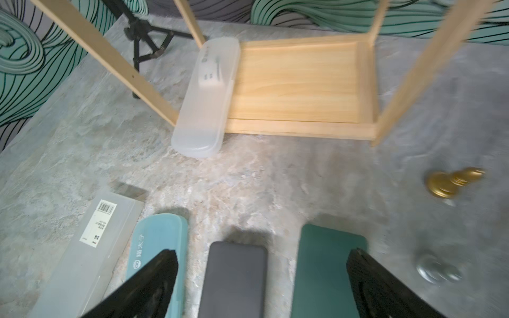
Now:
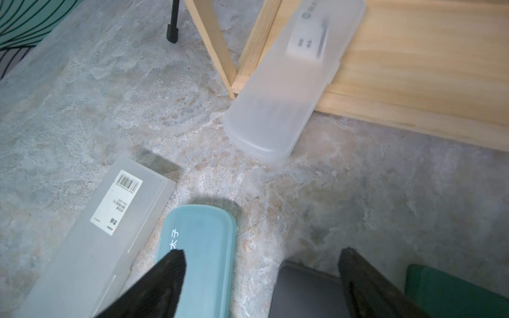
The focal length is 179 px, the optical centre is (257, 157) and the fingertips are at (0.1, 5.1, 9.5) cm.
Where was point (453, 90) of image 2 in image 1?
[318, 104]
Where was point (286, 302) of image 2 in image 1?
[214, 266]
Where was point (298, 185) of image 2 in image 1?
[230, 187]
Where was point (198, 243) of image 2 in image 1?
[160, 241]
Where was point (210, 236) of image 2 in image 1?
[167, 234]
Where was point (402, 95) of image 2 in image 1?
[288, 113]
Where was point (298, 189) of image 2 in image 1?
[229, 190]
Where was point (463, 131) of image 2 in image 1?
[327, 131]
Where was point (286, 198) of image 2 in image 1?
[222, 198]
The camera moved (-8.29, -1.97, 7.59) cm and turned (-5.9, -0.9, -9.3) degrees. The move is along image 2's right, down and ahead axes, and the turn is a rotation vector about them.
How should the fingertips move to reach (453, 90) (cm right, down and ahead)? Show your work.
Match in image 1: (318, 104)
Lens distortion: small
With the camera's turn undone = (318, 104) rotated by (5.9, 0.9, 9.3) degrees = (333, 94)
Disparity in x = 333 - 453 = -120 px
Pixels from centre = 333 - 257 = 76 px
Depth = (focal length * move right - pixels from centre * move ahead) / disparity = (179 * (-8.29) - 76 * 7.59) / (-120) = (-1483.91 - 576.84) / (-120) = -2060.75 / (-120) = 17.2 cm
Right of the camera ~ 18.9 cm
Down from the camera ~ -6.0 cm
From the fingertips = (right, down, depth) - fingertips = (18.9, -6.0, 17.2) - (0.1, 5.1, 9.5) = (18.8, -11.1, 7.7) cm
Between the fingers? no
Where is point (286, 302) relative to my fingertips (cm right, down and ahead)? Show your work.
Match in image 1: (214, 266)
Lens distortion: small
With the camera's turn undone = (214, 266) rotated by (5.9, 0.9, 9.3) degrees = (204, 234)
Disparity in x = 204 - 286 = -82 px
Pixels from centre = 204 - 257 = -53 px
Depth = (focal length * move right - pixels from centre * move ahead) / disparity = (179 * (-8.29) - (-53) * 7.59) / (-82) = (-1483.91 - (-402.27)) / (-82) = -1081.64 / (-82) = 13.2 cm
Right of the camera ~ 2.1 cm
Down from the camera ~ 10.0 cm
From the fingertips = (right, down, depth) - fingertips = (2.1, 10.0, 13.2) - (0.1, 5.1, 9.5) = (2.0, 4.9, 3.7) cm
Between the fingers? no
